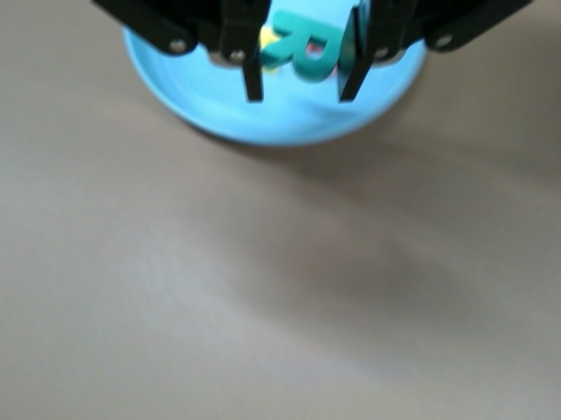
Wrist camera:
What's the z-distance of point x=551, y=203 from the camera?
21.1 cm

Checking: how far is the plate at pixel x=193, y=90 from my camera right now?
22.4 cm

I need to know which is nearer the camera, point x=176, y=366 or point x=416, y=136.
point x=176, y=366

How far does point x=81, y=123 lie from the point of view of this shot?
22.3 cm

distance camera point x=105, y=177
21.4 cm

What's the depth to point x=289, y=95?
22.4 cm

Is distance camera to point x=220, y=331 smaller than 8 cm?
no

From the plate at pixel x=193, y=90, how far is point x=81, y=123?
7.8 cm

